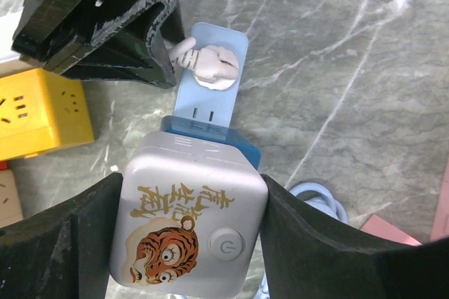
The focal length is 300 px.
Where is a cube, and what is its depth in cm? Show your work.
Location: (31, 103)
Opposite edges: (23, 72), (43, 153)
Size in the image = sqrt((43 - 23)^2 + (153 - 72)^2) = 83 px
Actual size ≈ 6.0 cm
Distance = focal length * actual size / size in the image = 300 * 6.0 / 83 = 21.7 cm
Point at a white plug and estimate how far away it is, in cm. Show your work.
Location: (212, 62)
Opposite edges: (174, 47), (236, 78)
Size in the image = sqrt((236 - 174)^2 + (78 - 47)^2) = 69 px
Actual size ≈ 4.8 cm
Distance = focal length * actual size / size in the image = 300 * 4.8 / 69 = 20.9 cm
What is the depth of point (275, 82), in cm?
26.1
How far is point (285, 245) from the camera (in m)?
0.10
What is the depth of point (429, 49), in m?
0.25
